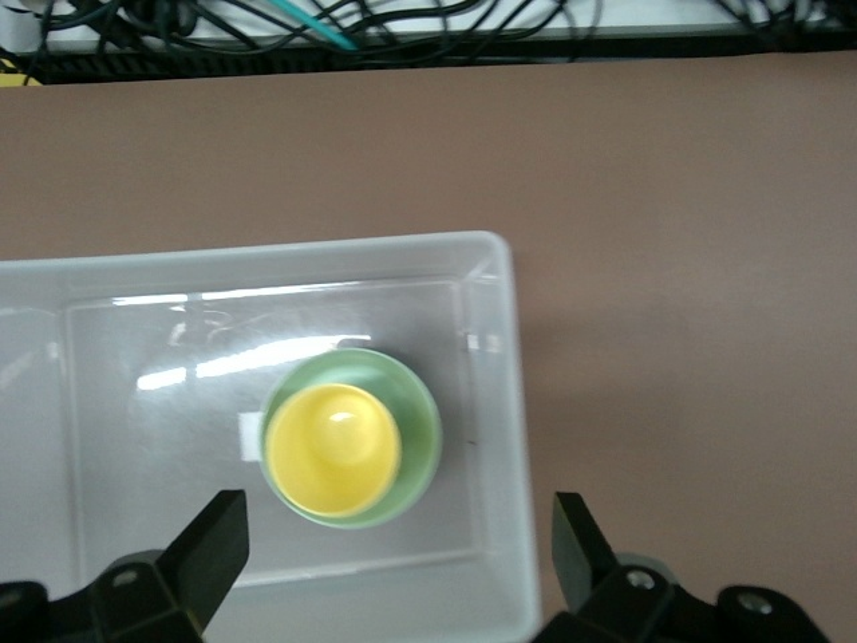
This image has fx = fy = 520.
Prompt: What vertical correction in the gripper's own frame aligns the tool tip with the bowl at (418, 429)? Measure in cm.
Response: It's 2.2 cm down in the gripper's frame.

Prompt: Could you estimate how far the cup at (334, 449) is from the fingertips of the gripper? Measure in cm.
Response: 18.8 cm, roughly.

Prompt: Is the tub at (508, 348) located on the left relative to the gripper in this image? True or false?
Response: false

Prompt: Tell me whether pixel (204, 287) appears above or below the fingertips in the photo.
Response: In the photo, pixel (204, 287) is above the fingertips.

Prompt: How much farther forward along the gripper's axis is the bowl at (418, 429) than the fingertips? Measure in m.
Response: 0.182 m forward.

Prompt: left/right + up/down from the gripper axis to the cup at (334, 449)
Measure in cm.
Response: It's 5.5 cm left and 3.4 cm down in the gripper's frame.

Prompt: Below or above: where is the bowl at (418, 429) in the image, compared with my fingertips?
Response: The bowl at (418, 429) appears above the fingertips in the image.

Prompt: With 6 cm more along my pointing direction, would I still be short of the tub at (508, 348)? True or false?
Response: true

